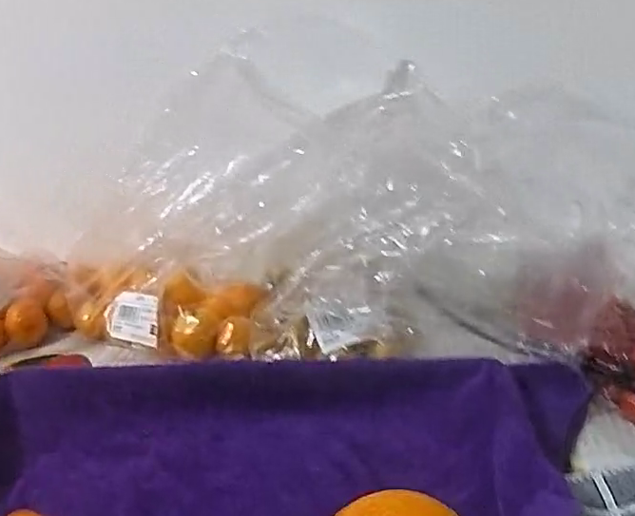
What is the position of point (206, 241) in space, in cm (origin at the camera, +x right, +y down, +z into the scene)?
(-8.2, -1.4, 43.5)

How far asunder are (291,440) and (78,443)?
0.14 metres

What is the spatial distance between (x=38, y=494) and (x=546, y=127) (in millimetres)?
329

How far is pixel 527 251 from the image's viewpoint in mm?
321

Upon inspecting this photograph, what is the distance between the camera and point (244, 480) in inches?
11.54

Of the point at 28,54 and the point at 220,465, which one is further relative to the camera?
the point at 28,54

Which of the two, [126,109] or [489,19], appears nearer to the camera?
[489,19]

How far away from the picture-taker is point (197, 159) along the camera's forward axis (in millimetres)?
424

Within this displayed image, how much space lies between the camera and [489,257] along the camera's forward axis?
333 mm

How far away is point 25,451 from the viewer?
32.1 cm

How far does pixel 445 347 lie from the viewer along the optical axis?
14.56 inches

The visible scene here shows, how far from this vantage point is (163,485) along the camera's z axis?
0.29 m

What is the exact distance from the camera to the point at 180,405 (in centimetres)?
34.3

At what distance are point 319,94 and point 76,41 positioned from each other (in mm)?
219

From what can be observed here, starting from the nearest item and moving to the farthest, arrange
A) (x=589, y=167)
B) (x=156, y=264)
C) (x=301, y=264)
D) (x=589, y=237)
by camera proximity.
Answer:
(x=589, y=167) → (x=589, y=237) → (x=301, y=264) → (x=156, y=264)

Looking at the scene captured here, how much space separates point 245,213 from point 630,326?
0.940ft

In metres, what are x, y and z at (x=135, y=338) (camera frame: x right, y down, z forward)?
(-0.138, 0.056, 0.425)

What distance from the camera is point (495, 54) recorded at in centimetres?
42.7

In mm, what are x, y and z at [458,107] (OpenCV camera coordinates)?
(107, -122, 445)

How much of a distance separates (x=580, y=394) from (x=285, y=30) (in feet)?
1.12

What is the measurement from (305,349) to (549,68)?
288 millimetres

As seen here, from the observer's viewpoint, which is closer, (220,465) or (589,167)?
(589,167)

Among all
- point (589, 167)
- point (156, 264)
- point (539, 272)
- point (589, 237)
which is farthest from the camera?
point (156, 264)
